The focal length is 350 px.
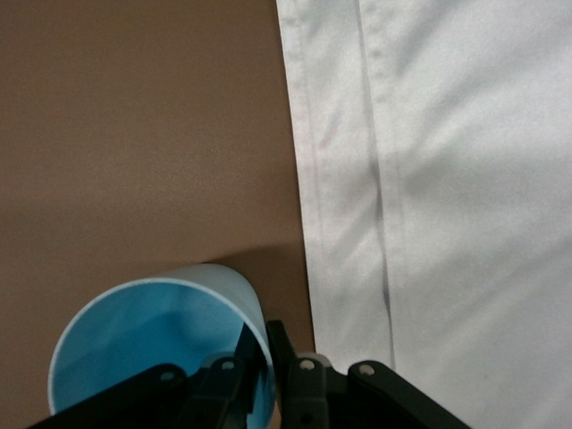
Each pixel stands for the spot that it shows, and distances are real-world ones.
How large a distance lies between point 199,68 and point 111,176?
0.078m

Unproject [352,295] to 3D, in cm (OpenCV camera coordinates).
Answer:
(3.6, 4.3, 19.3)

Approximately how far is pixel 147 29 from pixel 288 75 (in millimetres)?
80

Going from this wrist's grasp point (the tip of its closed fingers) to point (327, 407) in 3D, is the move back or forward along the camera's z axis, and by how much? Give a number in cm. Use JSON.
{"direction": "back", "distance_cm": 7.3}

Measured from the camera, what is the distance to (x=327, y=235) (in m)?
0.191

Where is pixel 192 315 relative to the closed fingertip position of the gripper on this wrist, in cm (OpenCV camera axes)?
(-4.6, -0.6, 3.9)

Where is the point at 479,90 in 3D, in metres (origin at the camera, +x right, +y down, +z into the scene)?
(0.099, -0.066, 0.178)

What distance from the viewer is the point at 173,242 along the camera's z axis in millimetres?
196

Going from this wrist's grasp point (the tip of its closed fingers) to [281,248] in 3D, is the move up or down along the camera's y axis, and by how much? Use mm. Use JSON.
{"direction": "up", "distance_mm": 45}

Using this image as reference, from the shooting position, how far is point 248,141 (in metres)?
0.188

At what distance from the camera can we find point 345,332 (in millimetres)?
196

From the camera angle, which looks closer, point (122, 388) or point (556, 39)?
point (122, 388)

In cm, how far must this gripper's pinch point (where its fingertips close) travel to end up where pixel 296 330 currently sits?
3.7

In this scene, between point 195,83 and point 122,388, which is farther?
point 195,83

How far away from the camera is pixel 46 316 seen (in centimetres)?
20.5

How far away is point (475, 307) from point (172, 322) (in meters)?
0.171

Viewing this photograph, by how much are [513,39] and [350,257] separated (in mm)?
139

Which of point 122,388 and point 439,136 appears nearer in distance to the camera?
point 122,388

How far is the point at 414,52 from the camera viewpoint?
0.581 feet

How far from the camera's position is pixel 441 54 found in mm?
177

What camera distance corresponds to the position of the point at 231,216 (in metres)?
0.193

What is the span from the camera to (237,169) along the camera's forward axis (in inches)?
7.47

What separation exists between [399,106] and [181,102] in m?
0.116

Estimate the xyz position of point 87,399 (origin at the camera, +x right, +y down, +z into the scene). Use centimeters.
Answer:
(-5.7, 5.2, 9.7)

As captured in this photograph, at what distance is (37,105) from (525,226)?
0.902ft
